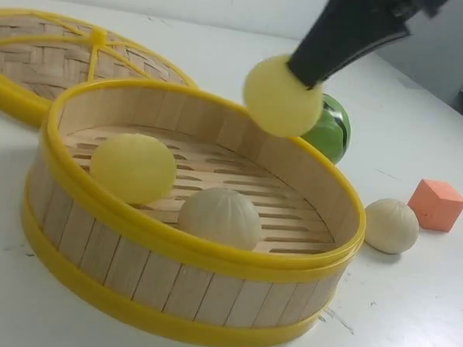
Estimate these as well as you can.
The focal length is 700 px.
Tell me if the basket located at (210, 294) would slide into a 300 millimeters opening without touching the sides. yep
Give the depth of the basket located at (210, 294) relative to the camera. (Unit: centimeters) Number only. 39.6
